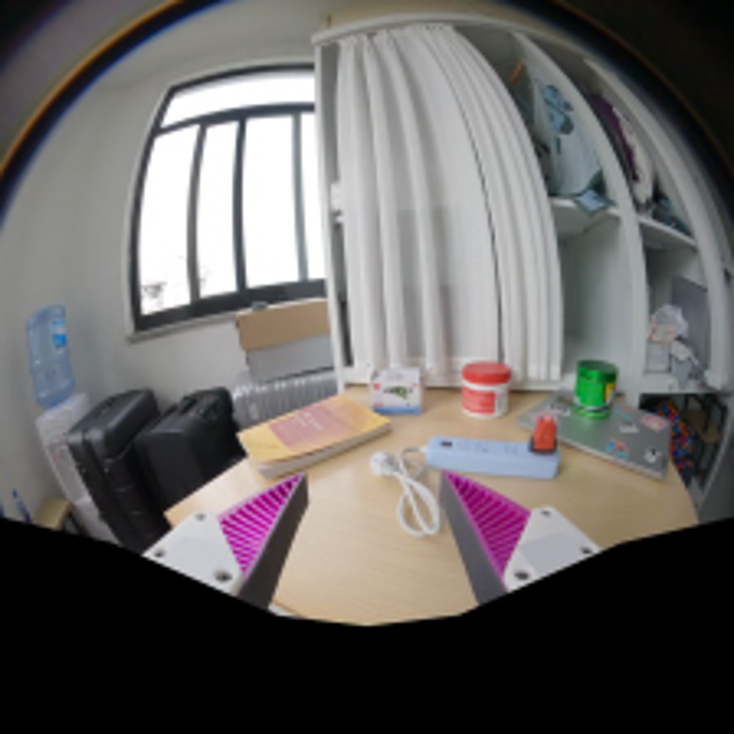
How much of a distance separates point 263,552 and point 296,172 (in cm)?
162.9

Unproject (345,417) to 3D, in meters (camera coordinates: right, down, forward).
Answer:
(-0.039, 0.092, 0.509)

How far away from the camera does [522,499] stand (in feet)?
0.913

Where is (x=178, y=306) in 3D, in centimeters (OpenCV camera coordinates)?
(-83.0, -26.3, 103.9)

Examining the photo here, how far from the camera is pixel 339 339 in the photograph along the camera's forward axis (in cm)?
72.3

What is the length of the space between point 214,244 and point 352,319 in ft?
3.126

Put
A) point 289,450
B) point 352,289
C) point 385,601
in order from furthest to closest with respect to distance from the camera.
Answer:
point 352,289
point 289,450
point 385,601

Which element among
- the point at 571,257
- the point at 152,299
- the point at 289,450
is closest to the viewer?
the point at 289,450

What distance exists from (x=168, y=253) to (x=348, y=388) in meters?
1.071

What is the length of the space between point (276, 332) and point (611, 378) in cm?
90.1

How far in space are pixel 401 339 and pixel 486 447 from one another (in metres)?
0.315

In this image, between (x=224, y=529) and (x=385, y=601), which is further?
(x=385, y=601)

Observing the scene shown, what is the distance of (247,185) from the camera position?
3.693ft

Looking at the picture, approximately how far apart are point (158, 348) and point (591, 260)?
168.2cm

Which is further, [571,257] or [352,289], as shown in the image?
[571,257]

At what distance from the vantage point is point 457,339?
1.985 feet

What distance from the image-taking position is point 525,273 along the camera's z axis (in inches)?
19.09

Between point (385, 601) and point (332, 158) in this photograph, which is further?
point (332, 158)

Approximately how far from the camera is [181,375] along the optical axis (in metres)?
1.024

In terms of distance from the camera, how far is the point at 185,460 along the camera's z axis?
2.106ft

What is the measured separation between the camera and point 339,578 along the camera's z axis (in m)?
0.210

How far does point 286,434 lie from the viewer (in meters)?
0.462

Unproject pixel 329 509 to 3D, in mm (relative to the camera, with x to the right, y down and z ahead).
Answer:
(-46, 171, 311)
